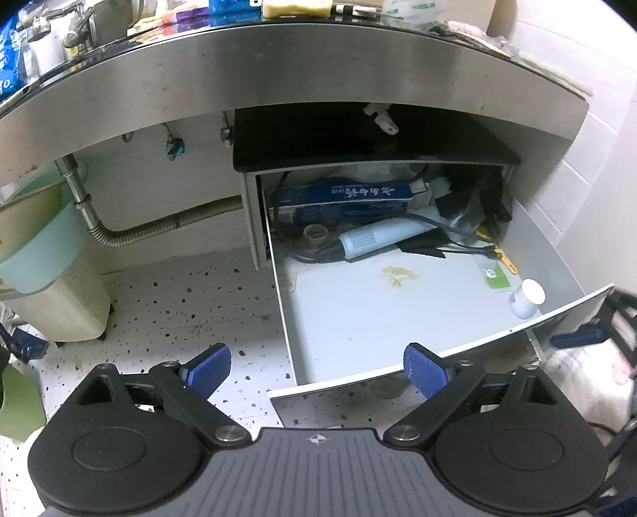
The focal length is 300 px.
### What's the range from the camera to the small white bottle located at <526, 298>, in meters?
Roughly 0.34 m

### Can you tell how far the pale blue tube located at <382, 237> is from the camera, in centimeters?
Roughly 41 cm

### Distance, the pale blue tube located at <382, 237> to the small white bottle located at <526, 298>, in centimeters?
Roughly 23 cm

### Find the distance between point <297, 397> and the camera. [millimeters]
Roughly 185 mm

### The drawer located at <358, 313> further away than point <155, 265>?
No

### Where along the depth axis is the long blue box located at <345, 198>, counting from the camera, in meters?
Roughly 0.41 m

